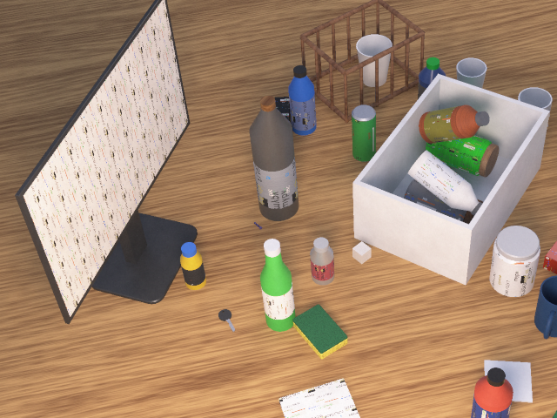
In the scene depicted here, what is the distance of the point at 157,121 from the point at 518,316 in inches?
32.31

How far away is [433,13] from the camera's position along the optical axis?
2618 millimetres

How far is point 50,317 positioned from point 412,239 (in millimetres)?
758

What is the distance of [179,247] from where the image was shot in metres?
2.122

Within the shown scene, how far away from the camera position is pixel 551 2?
2.614m

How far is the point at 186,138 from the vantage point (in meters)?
2.366

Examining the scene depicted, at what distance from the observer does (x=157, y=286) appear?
205.5 cm

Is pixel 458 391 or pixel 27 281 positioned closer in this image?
pixel 458 391

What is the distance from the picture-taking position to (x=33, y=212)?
1.638 meters

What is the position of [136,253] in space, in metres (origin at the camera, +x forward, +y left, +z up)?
(2.088, 0.300, -0.094)

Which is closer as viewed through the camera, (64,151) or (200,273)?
(64,151)

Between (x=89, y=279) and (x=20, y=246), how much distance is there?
0.357 metres

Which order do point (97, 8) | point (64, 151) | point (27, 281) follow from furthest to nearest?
point (97, 8)
point (27, 281)
point (64, 151)

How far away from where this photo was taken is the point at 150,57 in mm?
1934

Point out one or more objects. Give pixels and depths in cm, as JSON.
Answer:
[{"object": "sponge", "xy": [319, 331], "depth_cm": 193.2}]

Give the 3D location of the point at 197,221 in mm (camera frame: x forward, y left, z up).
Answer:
(2183, 179, -28)

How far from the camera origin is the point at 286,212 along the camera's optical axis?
7.052 feet

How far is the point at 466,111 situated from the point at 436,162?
0.463 ft
